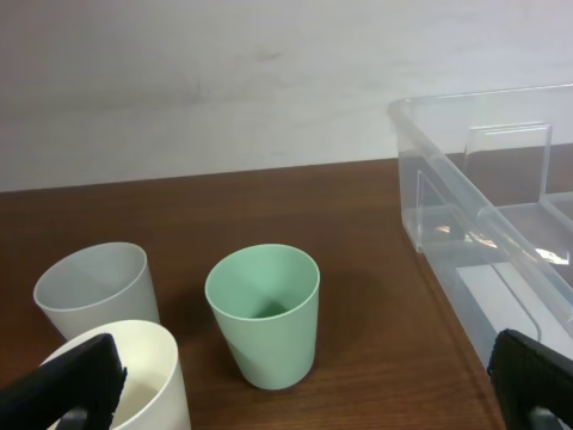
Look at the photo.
Input: Does the container near (546, 167) come after or before the image centre in a left-to-right scan? Answer in JSON.
Output: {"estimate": "after"}
Input: Suppose two copies of the container near (546, 167) slid sideways at the same speed in opposite directions. Which way, left or right, is the one that exits the photo last going? Answer in JSON.
Output: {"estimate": "left"}
